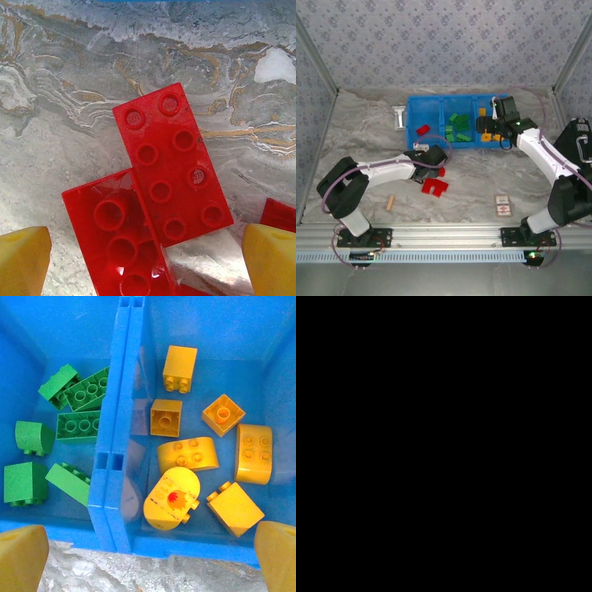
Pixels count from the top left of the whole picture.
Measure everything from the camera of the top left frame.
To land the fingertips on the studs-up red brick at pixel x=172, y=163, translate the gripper 0 inches right, 1 inch up and 1 inch forward.
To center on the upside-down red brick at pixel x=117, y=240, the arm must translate left.
